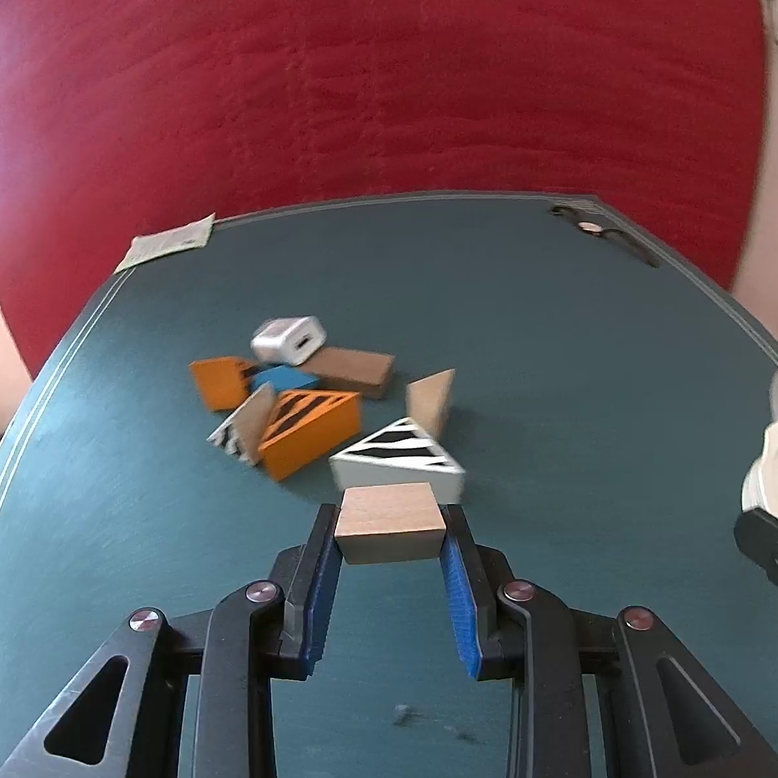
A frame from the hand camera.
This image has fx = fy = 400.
Actual length of the orange block seen at column 311, row 425, please. In cm, please. Number only.
5.7
